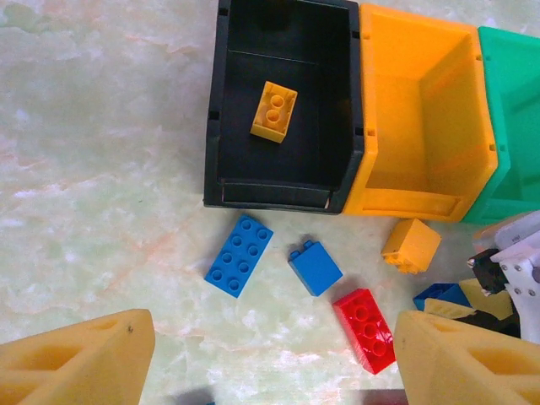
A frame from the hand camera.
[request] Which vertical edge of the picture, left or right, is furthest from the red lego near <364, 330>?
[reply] Left
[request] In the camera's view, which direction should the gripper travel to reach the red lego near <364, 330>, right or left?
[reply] Right
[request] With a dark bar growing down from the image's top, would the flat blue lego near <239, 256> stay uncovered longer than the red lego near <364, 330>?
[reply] No
